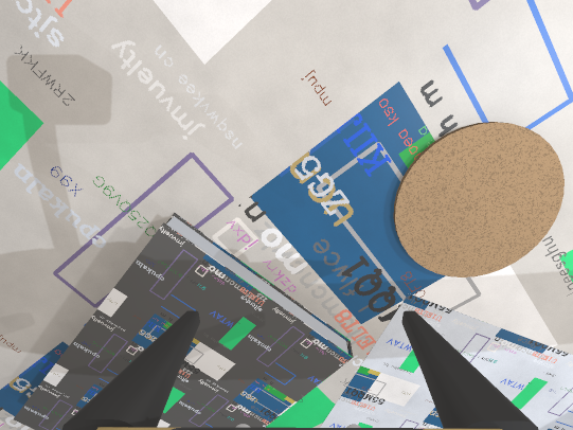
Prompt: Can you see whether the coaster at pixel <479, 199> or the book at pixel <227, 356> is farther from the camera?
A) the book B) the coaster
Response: A

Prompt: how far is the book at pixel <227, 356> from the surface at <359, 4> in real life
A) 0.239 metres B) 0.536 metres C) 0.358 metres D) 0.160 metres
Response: A

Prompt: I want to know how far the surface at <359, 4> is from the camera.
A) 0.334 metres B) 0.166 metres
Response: B

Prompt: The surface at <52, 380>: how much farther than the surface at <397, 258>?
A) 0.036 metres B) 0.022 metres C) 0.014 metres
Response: A

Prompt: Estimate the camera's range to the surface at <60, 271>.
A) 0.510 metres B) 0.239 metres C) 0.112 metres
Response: B

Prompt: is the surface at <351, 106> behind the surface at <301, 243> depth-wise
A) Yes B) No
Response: B

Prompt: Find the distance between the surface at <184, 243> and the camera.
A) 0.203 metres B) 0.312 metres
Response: A

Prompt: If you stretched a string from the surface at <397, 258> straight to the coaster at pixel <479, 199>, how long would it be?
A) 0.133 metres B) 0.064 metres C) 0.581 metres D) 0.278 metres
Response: B

